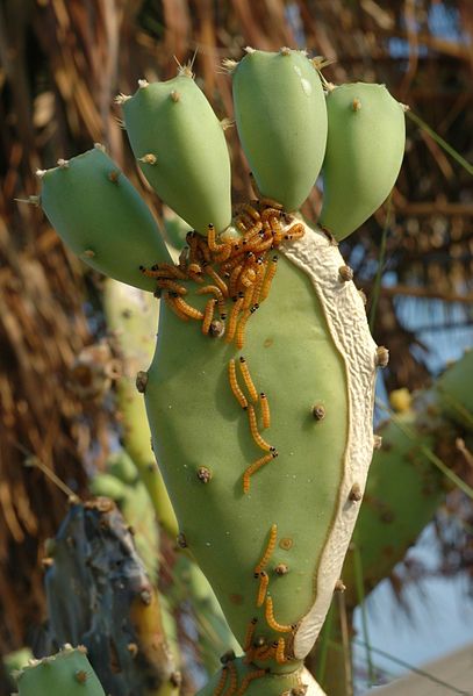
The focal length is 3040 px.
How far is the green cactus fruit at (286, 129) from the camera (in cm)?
135.0
